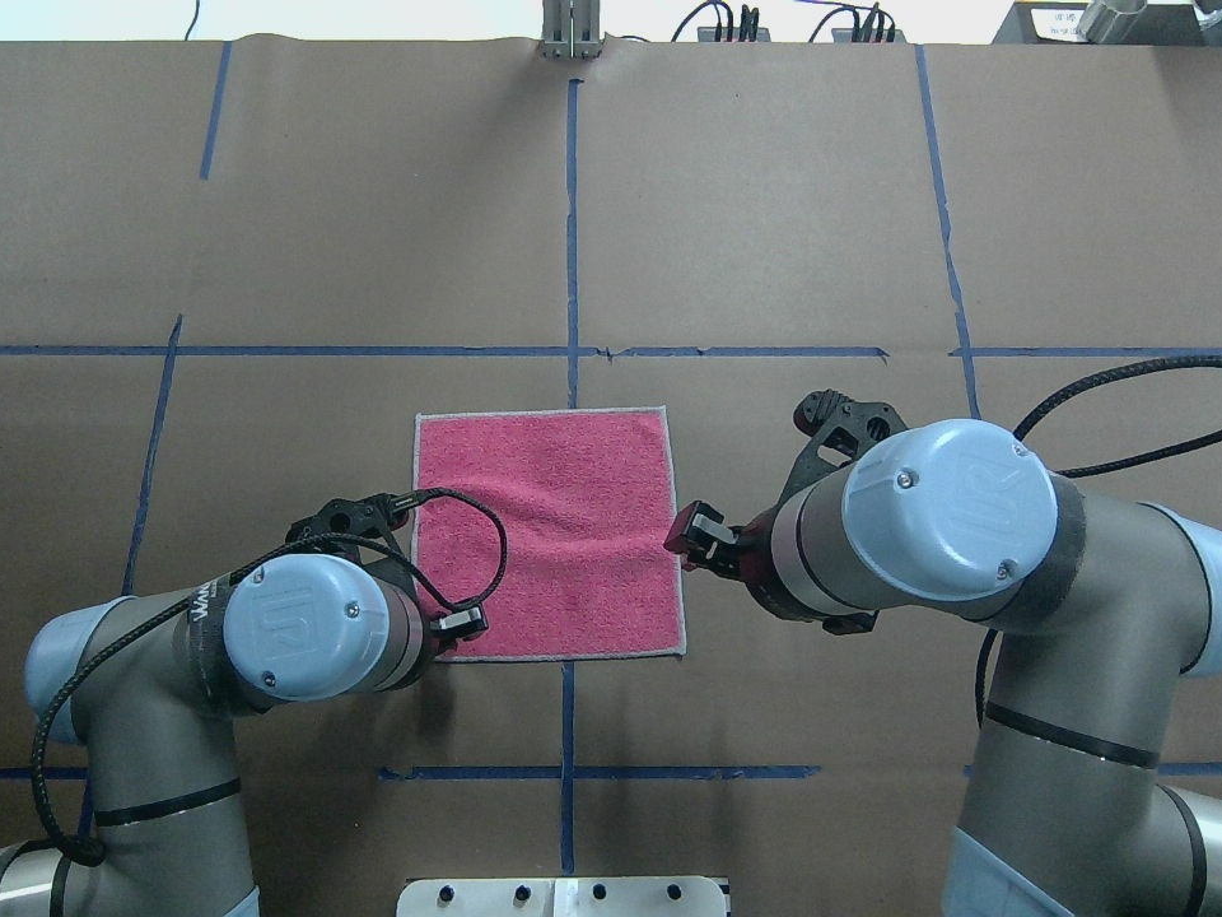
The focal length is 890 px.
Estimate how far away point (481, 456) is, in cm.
85.4
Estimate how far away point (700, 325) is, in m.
0.909
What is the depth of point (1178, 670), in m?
0.398
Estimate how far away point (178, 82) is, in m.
1.022
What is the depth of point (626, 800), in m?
0.742
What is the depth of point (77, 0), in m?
1.195
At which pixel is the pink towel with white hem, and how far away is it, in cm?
(551, 522), 82.9 cm
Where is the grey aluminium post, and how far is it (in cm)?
(570, 28), 98.9 cm
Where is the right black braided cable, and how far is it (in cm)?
(1085, 386), 91.7 cm
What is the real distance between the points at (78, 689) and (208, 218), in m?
0.621
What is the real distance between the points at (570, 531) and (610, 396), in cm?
14.5
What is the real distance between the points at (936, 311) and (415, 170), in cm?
57.7
